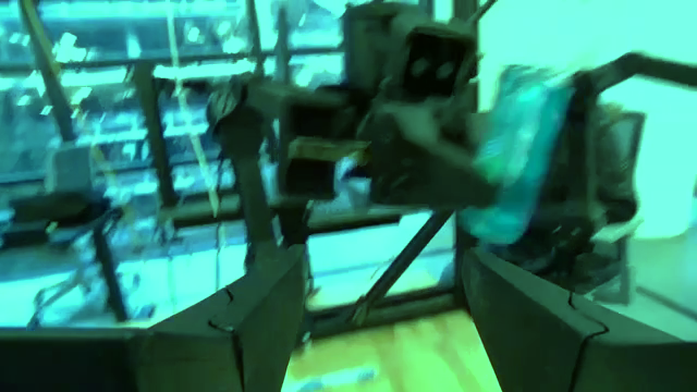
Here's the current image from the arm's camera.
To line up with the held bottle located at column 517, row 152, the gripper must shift right.
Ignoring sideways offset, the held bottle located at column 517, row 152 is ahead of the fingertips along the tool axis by 3.7 centimetres.
